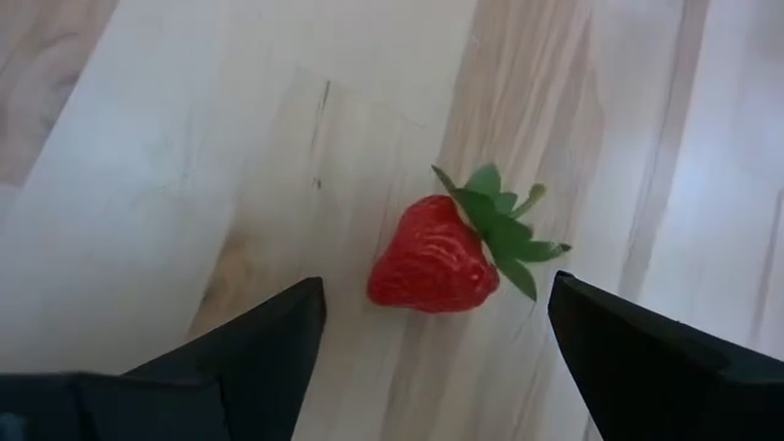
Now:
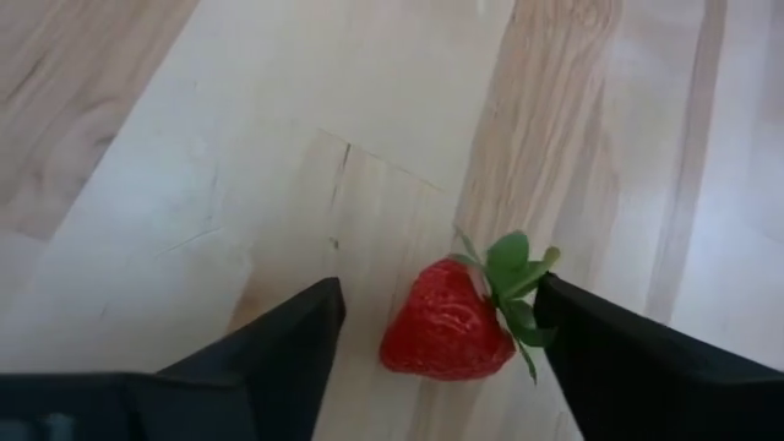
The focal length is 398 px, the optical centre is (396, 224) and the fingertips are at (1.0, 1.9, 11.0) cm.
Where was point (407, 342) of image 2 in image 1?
[394, 275]
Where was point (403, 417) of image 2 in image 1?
[392, 350]
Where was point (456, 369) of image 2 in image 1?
[443, 300]
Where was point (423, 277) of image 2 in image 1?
[410, 212]
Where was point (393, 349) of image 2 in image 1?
[381, 283]
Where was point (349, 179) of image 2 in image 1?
[330, 118]
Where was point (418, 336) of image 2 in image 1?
[405, 268]
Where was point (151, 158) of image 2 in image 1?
[121, 100]
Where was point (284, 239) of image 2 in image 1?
[266, 180]
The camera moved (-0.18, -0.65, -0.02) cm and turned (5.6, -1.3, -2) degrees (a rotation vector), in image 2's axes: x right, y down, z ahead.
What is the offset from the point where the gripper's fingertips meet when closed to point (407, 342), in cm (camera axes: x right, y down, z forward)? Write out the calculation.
In image 1: (394, 275)
Lens distortion: small
Without the rotation = (394, 275) rotated by (-5.6, 1.3, 2) degrees = (401, 315)
Shift in y = 315 - 342 = -27 px
Pixels from centre = 315 - 224 = 91 px
Depth = (focal length * move down - pixels from centre * move ahead) / shift = (398 * (-0.65) - 91 * (-0.02)) / (-27) = (-258.7 - (-1.82)) / (-27) = -256.88 / (-27) = 9.5 cm
Right of the camera = (x - centre x) * depth / focal length = (407 - 396) * 9.5 / 398 = 0.3 cm
Down from the camera = (y - centre y) * depth / focal length = (342 - 224) * 9.5 / 398 = 2.8 cm
Offset = (right, down, depth) - fingertips = (0.3, 2.8, 9.5) - (1.0, 1.9, 11.0) = (-0.7, 0.9, -1.5) cm
Would closing now pinch that exact spot? yes
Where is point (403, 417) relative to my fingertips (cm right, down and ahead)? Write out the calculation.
In image 1: (392, 350)
Lens distortion: small
Without the rotation = (392, 350) rotated by (-5.6, 1.3, 2) degrees = (396, 394)
Shift in y = 394 - 417 = -23 px
Pixels from centre = 394 - 224 = 170 px
Depth = (focal length * move down - pixels from centre * move ahead) / shift = (398 * (-0.65) - 170 * (-0.02)) / (-23) = (-258.7 - (-3.4)) / (-23) = -255.3 / (-23) = 11.1 cm
Right of the camera = (x - centre x) * depth / focal length = (403 - 396) * 11.1 / 398 = 0.2 cm
Down from the camera = (y - centre y) * depth / focal length = (417 - 224) * 11.1 / 398 = 5.4 cm
Offset = (right, down, depth) - fingertips = (0.2, 5.4, 11.1) - (1.0, 1.9, 11.0) = (-0.8, 3.5, 0.1) cm
Would closing now pinch that exact spot? no
